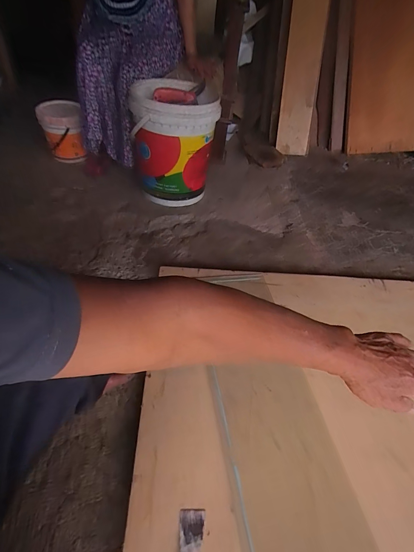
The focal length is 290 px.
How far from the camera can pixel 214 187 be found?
4.150 ft

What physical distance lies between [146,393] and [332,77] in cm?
195.5

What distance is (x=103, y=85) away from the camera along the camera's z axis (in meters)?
1.024

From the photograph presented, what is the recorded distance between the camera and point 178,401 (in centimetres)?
59.4

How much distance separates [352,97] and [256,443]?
1.892m

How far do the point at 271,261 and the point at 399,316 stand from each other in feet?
1.336

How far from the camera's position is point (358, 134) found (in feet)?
5.449

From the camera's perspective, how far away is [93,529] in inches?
18.98

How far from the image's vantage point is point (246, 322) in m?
0.260

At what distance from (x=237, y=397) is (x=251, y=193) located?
3.102 ft

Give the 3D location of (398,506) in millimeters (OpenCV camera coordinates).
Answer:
(343, 413, 521)

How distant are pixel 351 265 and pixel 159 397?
811mm

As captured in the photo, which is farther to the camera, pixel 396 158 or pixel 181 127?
pixel 396 158

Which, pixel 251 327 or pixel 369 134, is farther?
pixel 369 134

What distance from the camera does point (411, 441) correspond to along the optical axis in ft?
1.946

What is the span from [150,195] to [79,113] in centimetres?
48.0

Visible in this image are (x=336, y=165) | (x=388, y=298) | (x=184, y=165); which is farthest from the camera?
(x=336, y=165)

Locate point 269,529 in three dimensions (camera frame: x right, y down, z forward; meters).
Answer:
(0.101, 0.413, 0.473)

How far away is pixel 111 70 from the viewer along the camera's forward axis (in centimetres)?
101.6

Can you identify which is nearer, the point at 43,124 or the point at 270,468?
the point at 270,468

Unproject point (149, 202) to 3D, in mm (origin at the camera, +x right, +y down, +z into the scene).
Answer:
(-220, -279, 1112)

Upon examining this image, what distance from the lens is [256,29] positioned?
1704 mm

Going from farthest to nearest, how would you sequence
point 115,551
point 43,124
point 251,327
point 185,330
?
point 43,124
point 115,551
point 251,327
point 185,330
